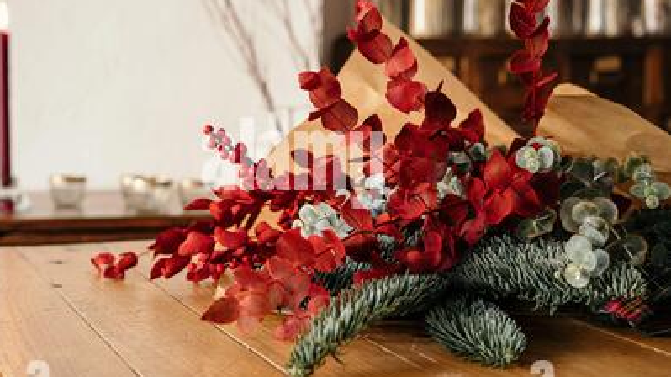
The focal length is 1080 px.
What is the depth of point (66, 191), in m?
2.041
